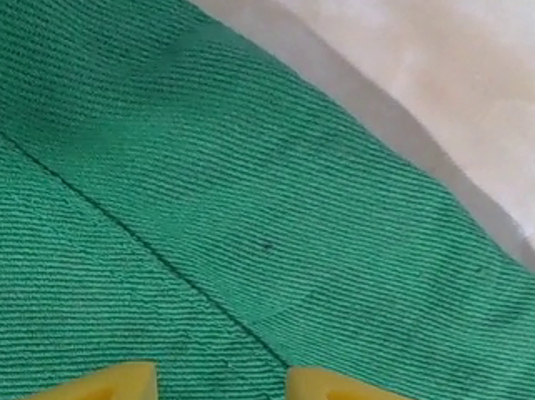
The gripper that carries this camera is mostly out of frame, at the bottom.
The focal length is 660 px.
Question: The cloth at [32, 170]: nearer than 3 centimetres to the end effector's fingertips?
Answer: no

